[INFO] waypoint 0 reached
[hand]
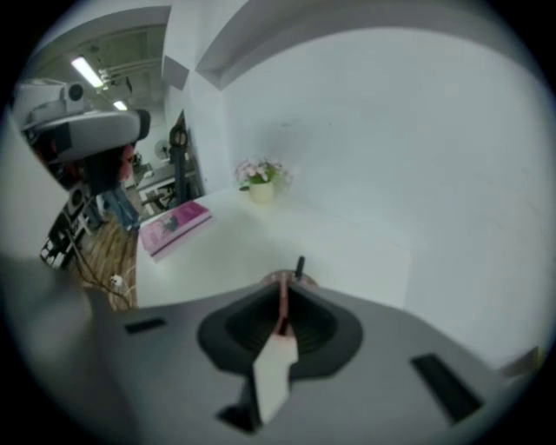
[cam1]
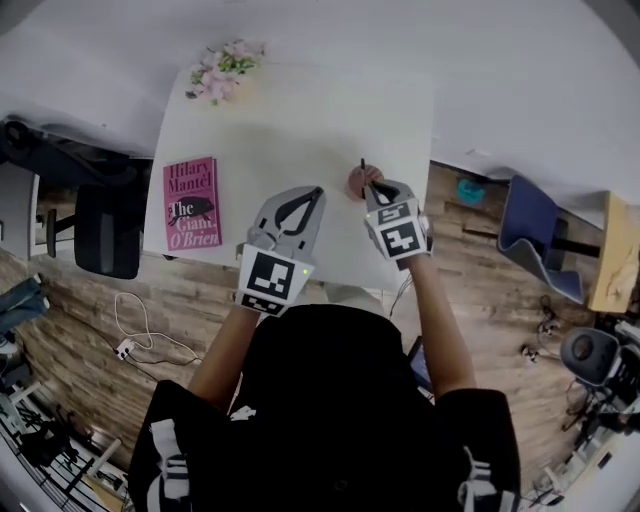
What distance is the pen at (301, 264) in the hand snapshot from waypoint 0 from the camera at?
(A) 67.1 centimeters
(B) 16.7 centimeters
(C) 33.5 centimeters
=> B
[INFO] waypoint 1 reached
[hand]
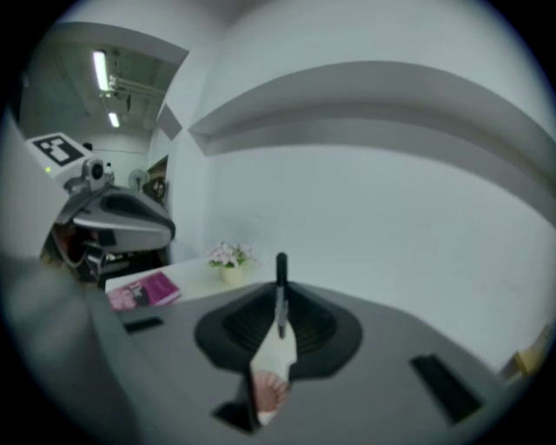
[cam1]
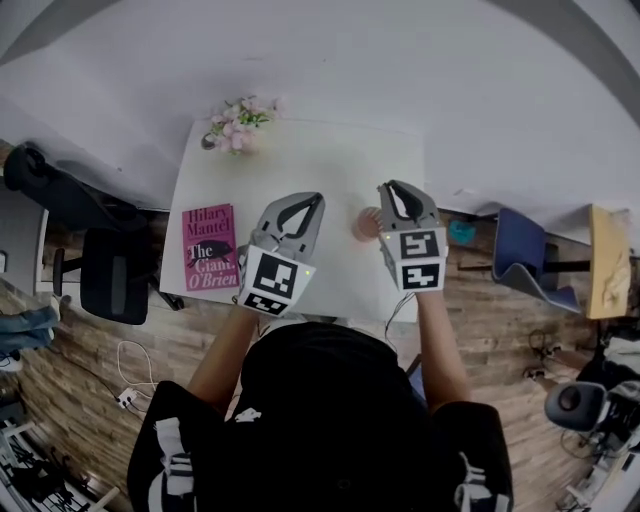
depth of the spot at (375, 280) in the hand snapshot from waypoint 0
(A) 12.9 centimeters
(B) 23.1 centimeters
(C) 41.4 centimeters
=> B
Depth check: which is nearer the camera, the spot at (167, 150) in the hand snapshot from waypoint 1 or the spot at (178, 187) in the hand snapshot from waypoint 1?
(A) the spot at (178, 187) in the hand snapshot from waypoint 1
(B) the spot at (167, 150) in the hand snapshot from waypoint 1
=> A
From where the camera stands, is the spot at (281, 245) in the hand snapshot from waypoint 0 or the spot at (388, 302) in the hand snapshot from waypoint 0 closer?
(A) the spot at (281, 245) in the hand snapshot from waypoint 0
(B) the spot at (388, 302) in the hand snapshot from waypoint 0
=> B
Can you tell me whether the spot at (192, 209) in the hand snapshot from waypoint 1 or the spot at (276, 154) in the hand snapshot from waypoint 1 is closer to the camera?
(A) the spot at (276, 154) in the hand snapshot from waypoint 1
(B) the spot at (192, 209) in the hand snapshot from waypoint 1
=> A
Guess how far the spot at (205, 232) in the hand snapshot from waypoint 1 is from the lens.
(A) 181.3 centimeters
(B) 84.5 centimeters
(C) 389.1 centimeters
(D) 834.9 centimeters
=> B
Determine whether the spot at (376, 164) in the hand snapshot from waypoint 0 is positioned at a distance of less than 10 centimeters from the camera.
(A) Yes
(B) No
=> B
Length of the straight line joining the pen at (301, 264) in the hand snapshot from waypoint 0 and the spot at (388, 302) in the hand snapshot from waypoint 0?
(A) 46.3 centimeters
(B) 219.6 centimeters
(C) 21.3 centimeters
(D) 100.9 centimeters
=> C
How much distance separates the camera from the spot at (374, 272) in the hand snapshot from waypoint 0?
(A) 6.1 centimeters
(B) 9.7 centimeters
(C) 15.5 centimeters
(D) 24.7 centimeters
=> D
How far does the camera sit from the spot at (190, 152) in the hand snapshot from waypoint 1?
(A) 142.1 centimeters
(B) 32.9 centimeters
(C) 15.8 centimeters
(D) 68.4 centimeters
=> D
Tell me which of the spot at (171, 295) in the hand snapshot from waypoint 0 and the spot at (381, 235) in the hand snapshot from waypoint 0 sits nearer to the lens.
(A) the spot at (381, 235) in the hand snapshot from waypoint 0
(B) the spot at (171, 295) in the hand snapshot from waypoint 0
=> B
